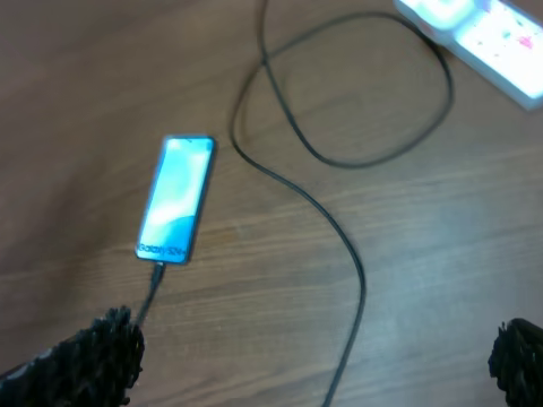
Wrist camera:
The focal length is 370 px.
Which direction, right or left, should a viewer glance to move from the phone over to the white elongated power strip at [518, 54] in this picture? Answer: Right.
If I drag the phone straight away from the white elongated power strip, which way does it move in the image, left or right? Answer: Left.
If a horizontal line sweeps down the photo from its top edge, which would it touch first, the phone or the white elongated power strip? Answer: The white elongated power strip.
